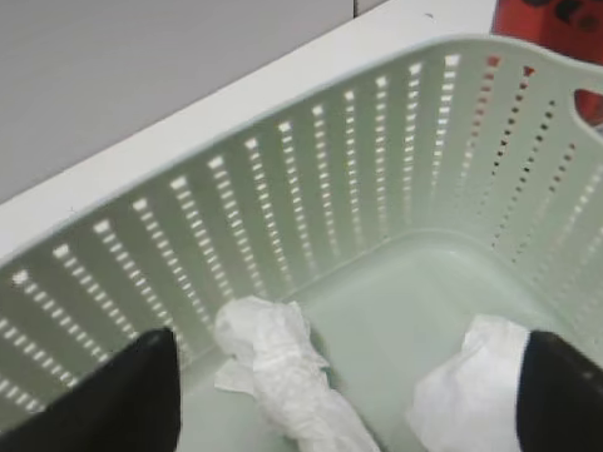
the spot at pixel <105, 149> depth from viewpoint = 11.9 inches
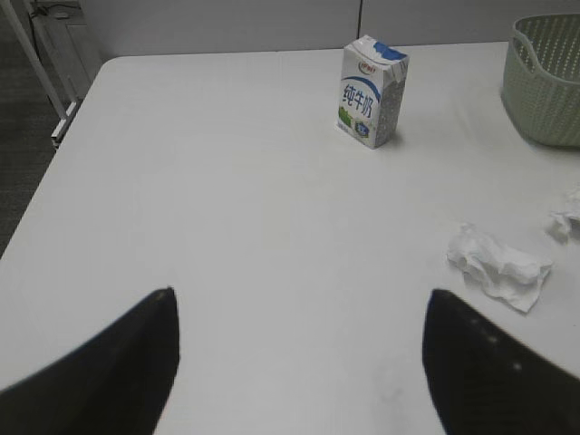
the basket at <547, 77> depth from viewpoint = 18.2 inches
